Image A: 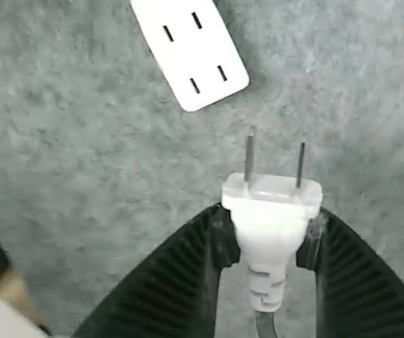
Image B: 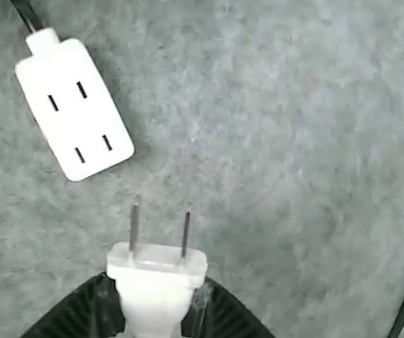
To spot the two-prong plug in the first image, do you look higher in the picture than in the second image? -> yes
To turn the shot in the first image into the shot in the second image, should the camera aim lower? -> no
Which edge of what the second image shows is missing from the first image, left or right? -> right
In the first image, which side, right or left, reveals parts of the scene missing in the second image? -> left
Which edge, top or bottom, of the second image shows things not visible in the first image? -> top
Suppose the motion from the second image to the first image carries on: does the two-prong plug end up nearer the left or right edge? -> right
